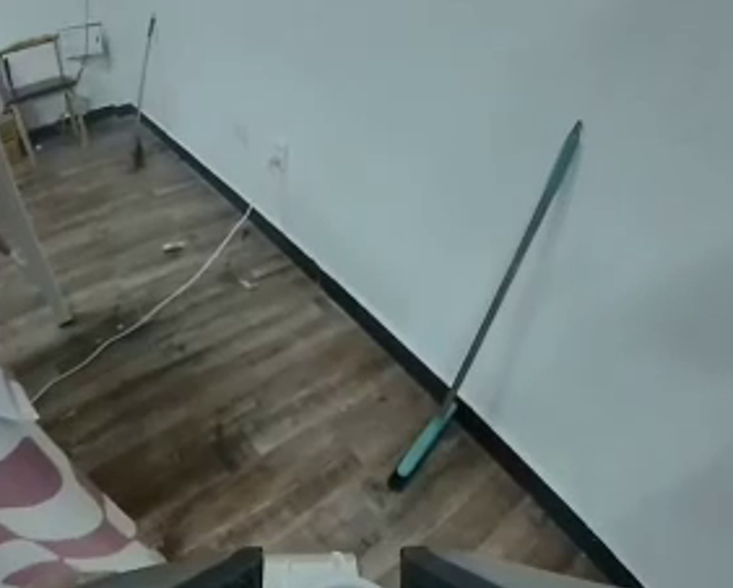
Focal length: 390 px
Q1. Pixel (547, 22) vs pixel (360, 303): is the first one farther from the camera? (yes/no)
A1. No.

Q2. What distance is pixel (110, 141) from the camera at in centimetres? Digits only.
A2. 214.0

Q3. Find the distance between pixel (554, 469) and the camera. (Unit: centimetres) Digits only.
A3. 83.2

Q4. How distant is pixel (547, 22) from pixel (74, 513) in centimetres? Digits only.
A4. 89.1

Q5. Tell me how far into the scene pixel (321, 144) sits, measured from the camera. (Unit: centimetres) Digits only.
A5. 110.6

